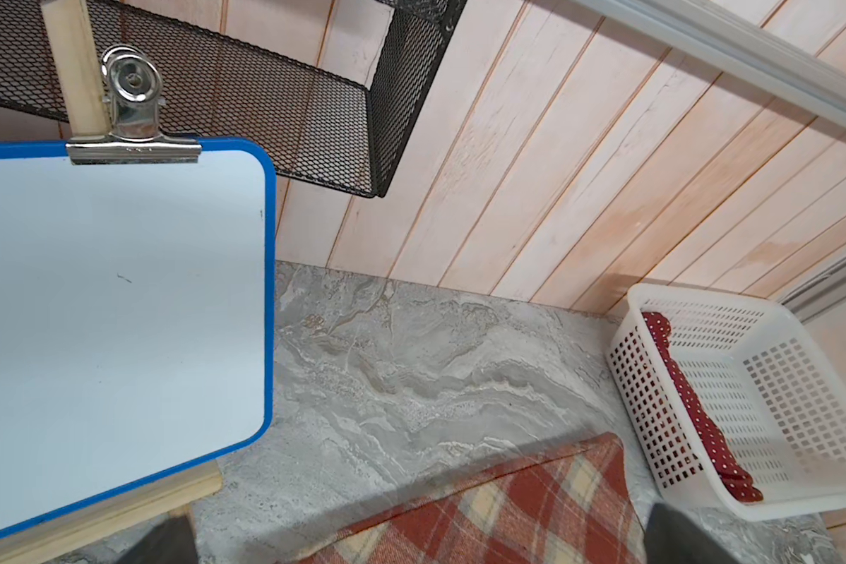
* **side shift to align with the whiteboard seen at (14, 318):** left 7.3 in
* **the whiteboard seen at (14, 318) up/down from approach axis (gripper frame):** down 1.2 in
